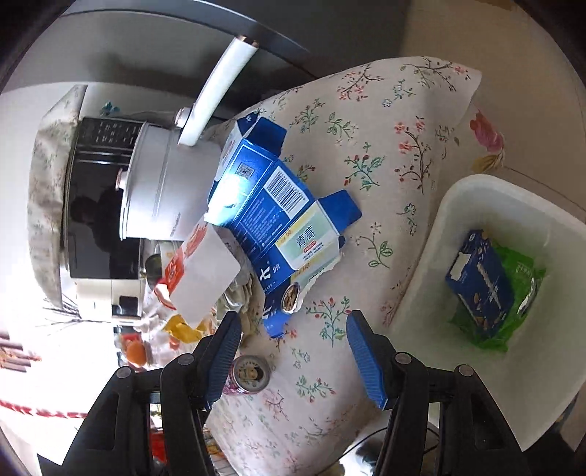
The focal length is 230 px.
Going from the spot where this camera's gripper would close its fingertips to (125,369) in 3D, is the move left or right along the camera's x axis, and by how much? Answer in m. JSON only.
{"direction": "left", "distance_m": 0.069}

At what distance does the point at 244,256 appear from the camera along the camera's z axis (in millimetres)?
271

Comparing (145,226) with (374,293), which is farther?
(145,226)

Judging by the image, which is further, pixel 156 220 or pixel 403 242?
pixel 156 220

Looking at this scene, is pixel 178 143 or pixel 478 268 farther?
pixel 178 143

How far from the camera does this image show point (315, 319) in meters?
0.204

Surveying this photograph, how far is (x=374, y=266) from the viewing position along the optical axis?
0.527 ft

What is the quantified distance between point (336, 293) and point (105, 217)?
2.008 ft

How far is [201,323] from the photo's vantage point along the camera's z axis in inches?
14.16

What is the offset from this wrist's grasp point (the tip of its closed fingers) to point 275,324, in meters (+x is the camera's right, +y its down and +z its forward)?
(-0.020, 0.033, 0.095)

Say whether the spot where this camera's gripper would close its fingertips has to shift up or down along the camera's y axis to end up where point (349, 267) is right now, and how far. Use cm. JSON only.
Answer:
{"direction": "up", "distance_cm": 2.8}

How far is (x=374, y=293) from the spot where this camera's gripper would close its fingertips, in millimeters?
67

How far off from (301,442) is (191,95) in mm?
989

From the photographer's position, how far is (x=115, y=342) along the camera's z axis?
2.279ft

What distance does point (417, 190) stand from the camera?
0.464ft

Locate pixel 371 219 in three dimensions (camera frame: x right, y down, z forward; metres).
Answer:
(0.059, -0.029, 0.164)

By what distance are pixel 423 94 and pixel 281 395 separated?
345 mm

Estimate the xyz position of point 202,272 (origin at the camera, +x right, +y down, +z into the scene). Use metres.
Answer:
(-0.116, 0.019, 0.267)

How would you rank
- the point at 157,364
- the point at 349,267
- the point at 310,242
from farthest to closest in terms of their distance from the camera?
1. the point at 157,364
2. the point at 310,242
3. the point at 349,267

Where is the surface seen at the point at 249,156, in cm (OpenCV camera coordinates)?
(-4.2, -9.4, 19.4)

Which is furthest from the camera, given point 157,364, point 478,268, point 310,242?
point 157,364

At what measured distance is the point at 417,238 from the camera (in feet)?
0.505

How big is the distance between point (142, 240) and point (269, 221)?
1.695 feet

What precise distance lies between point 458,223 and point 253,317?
0.269 metres

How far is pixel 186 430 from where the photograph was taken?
0.044 metres

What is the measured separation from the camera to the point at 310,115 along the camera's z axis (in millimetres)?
219

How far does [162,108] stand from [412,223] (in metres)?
0.902
